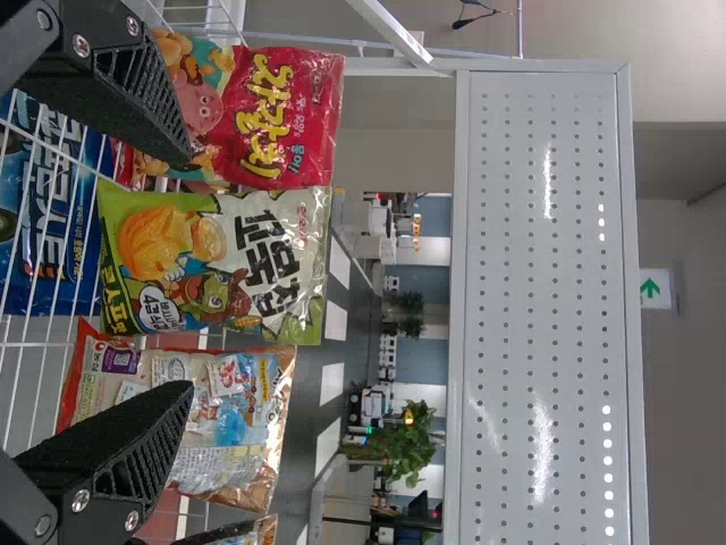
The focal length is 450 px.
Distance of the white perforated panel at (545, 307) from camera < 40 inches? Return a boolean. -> true
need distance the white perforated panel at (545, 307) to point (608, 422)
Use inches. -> 5.0 inches
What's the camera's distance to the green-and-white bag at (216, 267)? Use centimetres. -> 42.8 centimetres
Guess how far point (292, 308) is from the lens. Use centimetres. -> 45.1 centimetres
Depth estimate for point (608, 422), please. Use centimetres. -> 43.2 centimetres
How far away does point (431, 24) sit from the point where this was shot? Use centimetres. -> 182.7 centimetres
